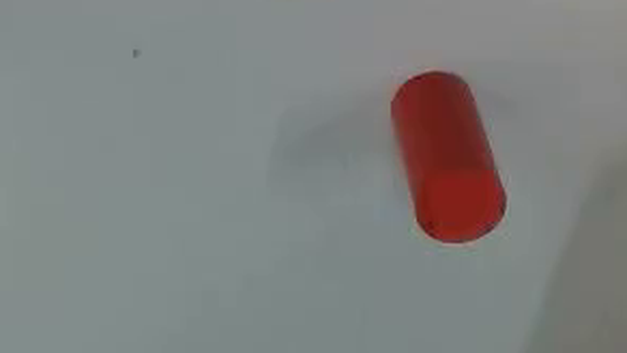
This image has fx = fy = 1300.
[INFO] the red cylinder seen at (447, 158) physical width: 2.8 cm.
